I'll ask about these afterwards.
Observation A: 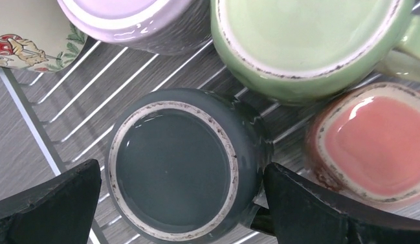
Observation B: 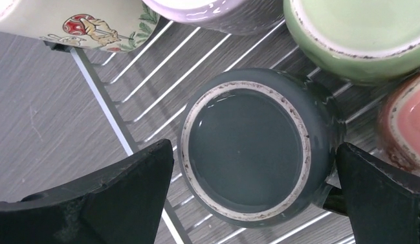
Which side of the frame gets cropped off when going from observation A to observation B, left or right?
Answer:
Right
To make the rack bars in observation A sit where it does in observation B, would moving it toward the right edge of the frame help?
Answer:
Yes
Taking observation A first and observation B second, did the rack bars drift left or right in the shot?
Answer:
Right
